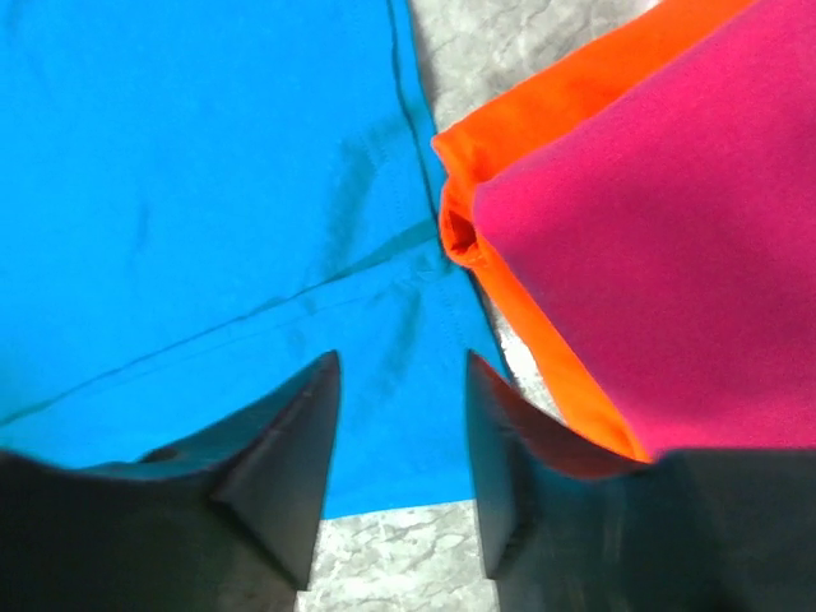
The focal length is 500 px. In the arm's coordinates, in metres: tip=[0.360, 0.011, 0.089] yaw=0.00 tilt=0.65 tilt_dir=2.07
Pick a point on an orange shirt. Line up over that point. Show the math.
Orange shirt: pixel (545, 107)
Going straight down, the gripper lands at: (467, 294)
Error right in the picture ≈ 0.031 m
Error up in the picture ≈ 0.073 m
Picture right, in the arm's axes = (cos(yaw), sin(yaw)) = (cos(0.00), sin(0.00)) = (1.000, 0.000)
Picture up, in the arm's axes = (-sin(yaw), cos(yaw)) = (0.000, 1.000)
Move = error right × picture right + error up × picture up = 0.031 × (1.000, 0.000) + 0.073 × (0.000, 1.000) = (0.031, 0.073) m
Goal = tip + move = (0.360, 0.011) + (0.031, 0.073) = (0.391, 0.084) m
Distance to move = √(0.031² + 0.073²) = 0.079 m
Lined up to begin with (within 0.02 m)? 0.079 ≥ 0.02, so no
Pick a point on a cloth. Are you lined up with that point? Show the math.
Cloth: pixel (658, 230)
Going straight down, the gripper lands at: (467, 294)
Error right in the picture ≈ 0.065 m
Error up in the picture ≈ 0.044 m
Picture right, in the arm's axes = (cos(yaw), sin(yaw)) = (cos(0.00), sin(0.00)) = (1.000, 0.000)
Picture up, in the arm's axes = (-sin(yaw), cos(yaw)) = (0.000, 1.000)
Move = error right × picture right + error up × picture up = 0.065 × (1.000, 0.000) + 0.044 × (0.000, 1.000) = (0.065, 0.044) m
Goal = tip + move = (0.360, 0.011) + (0.065, 0.044) = (0.425, 0.055) m
Distance to move = √(0.065² + 0.044²) = 0.078 m
Lined up (within 0.02 m)? 0.078 ≥ 0.02, so no
